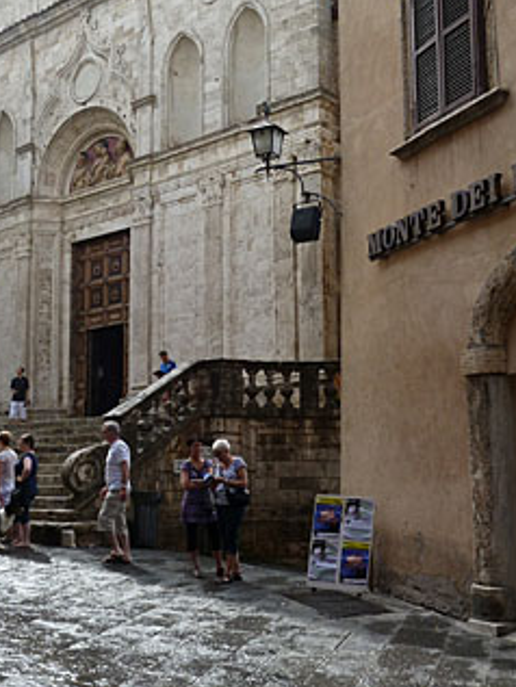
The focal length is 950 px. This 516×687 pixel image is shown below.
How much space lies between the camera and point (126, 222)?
2251 cm

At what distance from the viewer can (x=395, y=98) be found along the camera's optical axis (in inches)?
399

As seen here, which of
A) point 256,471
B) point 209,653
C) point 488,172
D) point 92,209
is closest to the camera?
point 209,653

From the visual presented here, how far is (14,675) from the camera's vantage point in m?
6.19

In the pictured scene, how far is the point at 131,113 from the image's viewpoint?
73.3ft

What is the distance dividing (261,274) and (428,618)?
438 inches

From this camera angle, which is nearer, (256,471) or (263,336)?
(256,471)

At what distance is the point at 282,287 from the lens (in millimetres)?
18541

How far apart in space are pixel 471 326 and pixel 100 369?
51.6 ft

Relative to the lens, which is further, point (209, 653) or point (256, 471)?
point (256, 471)

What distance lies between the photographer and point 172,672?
639 cm

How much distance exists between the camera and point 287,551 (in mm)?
15206

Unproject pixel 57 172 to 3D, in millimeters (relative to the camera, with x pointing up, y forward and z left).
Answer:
(4430, 24373, 5189)

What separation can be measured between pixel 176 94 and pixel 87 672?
57.1 feet

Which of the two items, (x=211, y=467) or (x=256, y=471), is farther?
(x=256, y=471)

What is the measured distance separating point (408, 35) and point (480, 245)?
104 inches

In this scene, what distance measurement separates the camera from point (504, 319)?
27.9ft

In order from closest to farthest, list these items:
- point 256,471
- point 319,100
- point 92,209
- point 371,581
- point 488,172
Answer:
point 488,172, point 371,581, point 256,471, point 319,100, point 92,209

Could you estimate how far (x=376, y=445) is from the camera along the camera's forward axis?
1027cm

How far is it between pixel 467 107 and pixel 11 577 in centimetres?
662

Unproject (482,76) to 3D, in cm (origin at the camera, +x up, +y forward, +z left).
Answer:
(241, 875, -202)

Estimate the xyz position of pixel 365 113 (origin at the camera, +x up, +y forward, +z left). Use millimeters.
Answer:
(2568, 10756, -1191)

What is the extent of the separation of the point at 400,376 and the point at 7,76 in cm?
1918
